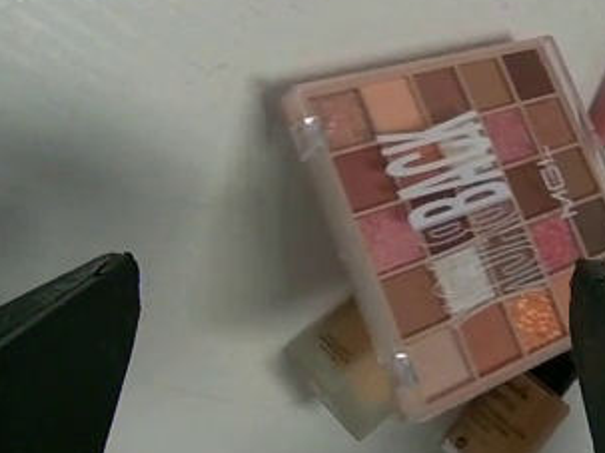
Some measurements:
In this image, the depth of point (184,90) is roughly 22.6 cm.
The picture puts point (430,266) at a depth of 23.0 cm.
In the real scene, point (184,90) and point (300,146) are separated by 3.6 cm, point to point.
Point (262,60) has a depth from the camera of 23.4 cm.
